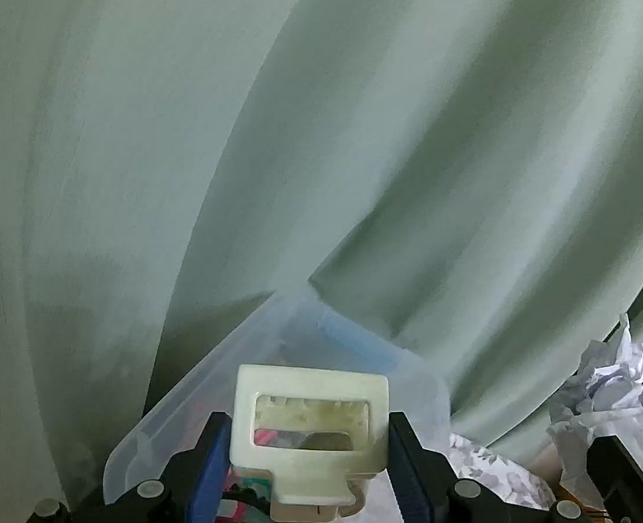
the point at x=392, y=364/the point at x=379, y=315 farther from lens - The point at x=379, y=315
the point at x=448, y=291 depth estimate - 16.7 inches
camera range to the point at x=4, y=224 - 4.6 inches
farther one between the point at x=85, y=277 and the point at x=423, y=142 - The point at x=423, y=142
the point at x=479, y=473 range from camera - 18.5 inches
